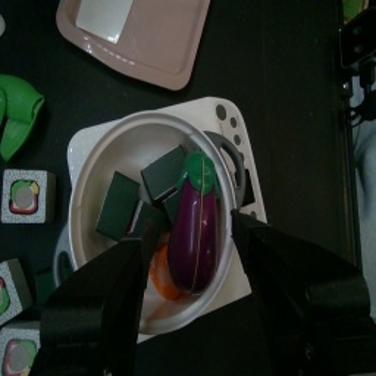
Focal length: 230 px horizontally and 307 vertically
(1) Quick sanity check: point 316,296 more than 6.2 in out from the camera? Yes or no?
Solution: no
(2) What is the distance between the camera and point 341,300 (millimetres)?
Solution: approx. 71 mm
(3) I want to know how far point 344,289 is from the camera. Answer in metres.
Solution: approx. 0.072 m
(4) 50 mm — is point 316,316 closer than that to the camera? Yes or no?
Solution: no
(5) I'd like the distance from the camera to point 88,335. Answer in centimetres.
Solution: approx. 6.9 cm
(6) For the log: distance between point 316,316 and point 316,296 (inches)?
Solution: approx. 0.2 in
